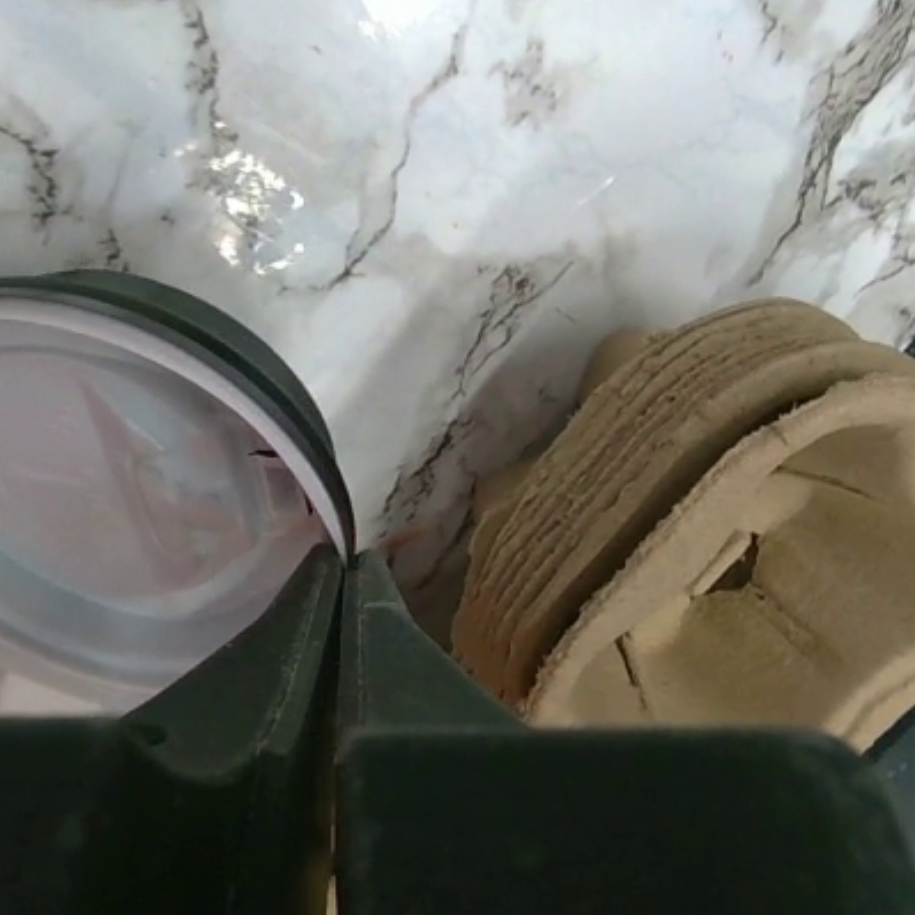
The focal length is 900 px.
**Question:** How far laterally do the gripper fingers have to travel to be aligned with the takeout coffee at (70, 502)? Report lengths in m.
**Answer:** 0.053 m to the left.

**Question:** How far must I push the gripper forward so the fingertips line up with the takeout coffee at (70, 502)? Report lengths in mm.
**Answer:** Approx. 20 mm.

